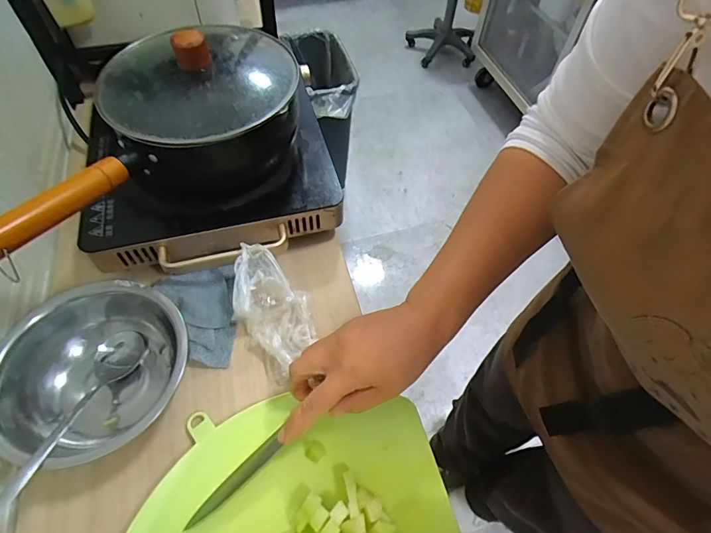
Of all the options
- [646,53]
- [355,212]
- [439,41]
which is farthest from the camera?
[439,41]

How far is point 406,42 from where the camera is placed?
232.2 centimetres

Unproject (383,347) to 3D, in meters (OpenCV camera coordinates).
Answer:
(0.022, 0.066, 0.339)

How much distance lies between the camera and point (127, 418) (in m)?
0.396

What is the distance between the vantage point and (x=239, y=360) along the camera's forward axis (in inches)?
16.85

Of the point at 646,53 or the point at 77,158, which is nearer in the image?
the point at 646,53

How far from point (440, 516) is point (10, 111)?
64.6cm

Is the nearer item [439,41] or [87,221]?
[87,221]

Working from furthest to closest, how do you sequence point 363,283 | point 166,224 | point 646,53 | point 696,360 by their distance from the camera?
point 363,283, point 166,224, point 646,53, point 696,360

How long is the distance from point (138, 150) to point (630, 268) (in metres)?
0.422

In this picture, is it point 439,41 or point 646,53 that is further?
point 439,41

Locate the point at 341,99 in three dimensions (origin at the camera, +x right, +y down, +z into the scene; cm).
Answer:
(-4.2, -51.3, 128.1)

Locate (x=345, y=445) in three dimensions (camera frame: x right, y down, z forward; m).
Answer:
(-0.009, 0.164, 0.380)

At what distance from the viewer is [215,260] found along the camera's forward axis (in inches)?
17.54

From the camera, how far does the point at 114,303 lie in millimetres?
415

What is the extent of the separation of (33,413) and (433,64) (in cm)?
228.8

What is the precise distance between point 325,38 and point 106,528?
60.90 inches

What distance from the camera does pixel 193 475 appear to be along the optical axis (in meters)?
0.363

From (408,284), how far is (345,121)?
0.561 metres

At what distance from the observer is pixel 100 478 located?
14.37 inches

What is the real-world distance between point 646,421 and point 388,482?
0.220m

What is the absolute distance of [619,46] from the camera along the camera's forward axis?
26.3cm

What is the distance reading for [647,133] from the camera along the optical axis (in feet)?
0.755
